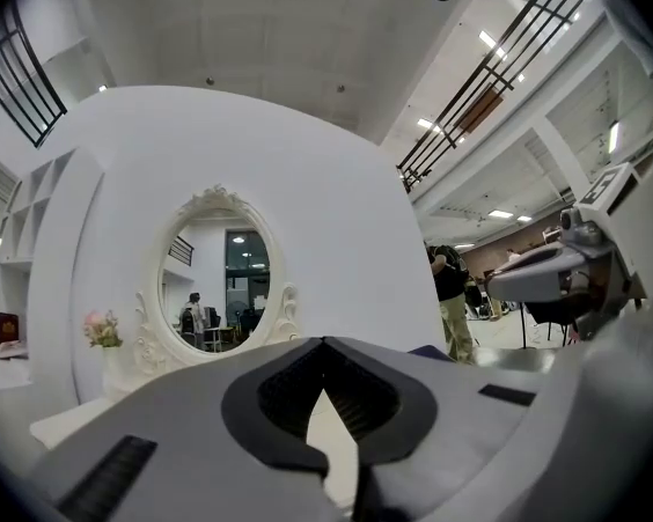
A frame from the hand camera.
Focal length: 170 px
Could you tell me how far apart the point at (364,124) and the point at (301,265) really are? Tell me briefly.
Roughly 558.1cm in a straight line.
Could you estimate how far the point at (301,265) is from the camera? Answer in a sentence.
I'd estimate 71.2cm.
What's the distance from my viewpoint to the point at (403,146)? Answer in a sentence.
It's 492.6cm away.
how far between the point at (411,132) and the point at (376,239)
Tell me briefly.
roughly 600.3cm
Is the point at (234,167) less than 54cm out from the lens? (Y/N)
N
